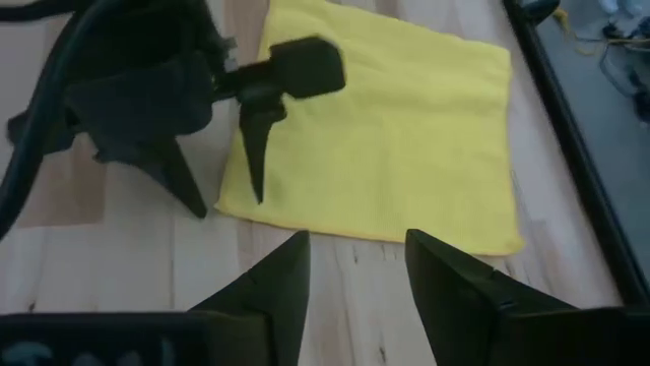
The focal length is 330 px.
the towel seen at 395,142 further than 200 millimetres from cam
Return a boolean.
true
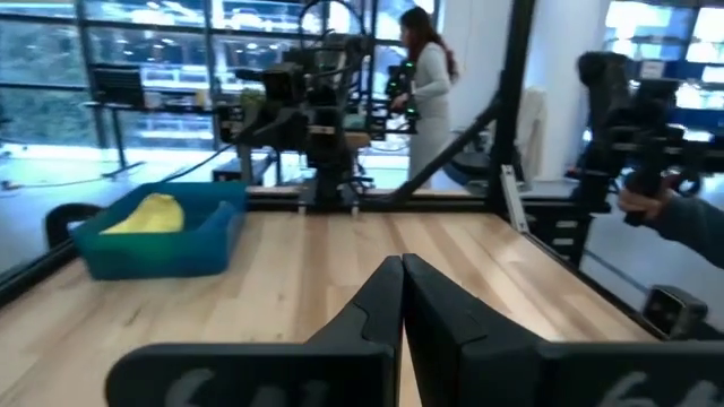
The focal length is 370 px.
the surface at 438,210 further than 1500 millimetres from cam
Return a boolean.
false
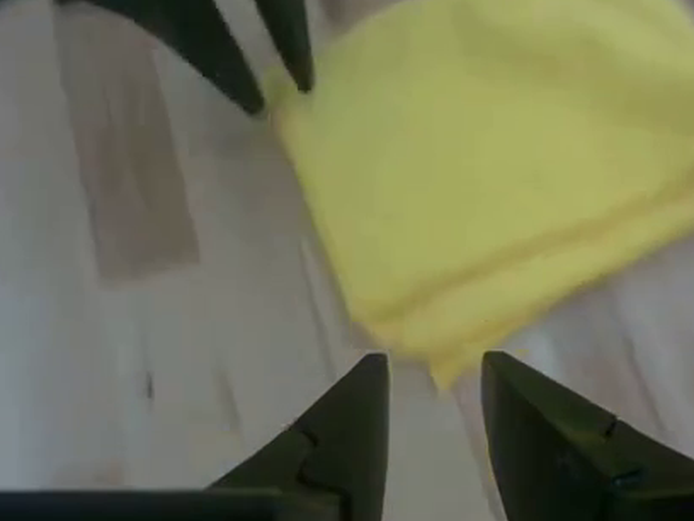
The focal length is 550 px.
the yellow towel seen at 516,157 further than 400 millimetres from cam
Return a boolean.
false
